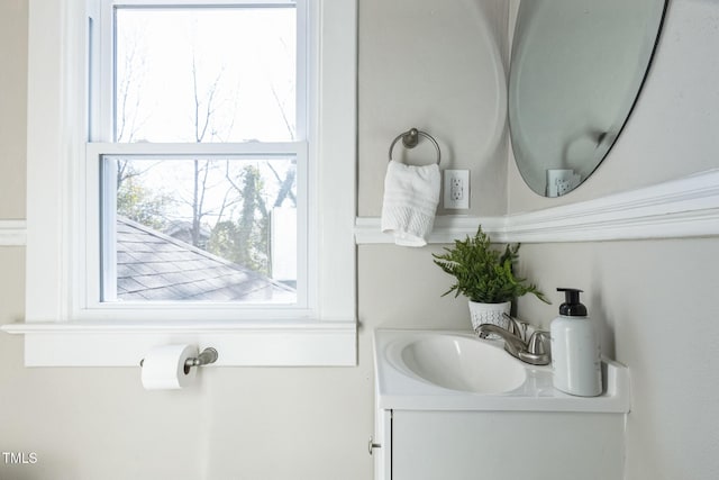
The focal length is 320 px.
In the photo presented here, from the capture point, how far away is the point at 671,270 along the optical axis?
453 mm

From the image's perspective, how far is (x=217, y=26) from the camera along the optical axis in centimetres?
110

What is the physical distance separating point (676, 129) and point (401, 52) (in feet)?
2.53

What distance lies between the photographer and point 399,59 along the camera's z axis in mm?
1008

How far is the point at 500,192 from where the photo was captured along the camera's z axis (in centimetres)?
102

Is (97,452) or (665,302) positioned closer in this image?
(665,302)

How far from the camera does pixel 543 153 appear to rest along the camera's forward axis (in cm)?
81

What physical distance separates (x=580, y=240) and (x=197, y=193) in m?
1.10

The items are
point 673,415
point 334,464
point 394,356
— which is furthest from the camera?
point 334,464

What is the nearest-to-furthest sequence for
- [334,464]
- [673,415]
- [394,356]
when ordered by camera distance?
[673,415], [394,356], [334,464]

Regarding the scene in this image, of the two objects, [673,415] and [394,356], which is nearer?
[673,415]

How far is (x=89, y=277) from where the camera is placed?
1054 mm

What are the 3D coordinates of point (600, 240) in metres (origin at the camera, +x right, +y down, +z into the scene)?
(0.45, 0.00, 0.60)

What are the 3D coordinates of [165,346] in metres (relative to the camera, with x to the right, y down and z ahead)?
(-0.58, 0.32, 0.96)

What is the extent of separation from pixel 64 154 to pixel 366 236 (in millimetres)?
996

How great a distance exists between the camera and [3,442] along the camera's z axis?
3.33 feet

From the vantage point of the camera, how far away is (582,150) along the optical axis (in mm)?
649

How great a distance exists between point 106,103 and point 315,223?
820 mm

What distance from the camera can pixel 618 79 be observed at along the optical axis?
55 cm

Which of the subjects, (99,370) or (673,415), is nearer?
(673,415)

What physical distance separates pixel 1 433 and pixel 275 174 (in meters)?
1.19

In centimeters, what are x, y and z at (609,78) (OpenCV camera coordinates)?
(45, -29, 57)

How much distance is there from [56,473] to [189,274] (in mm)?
726
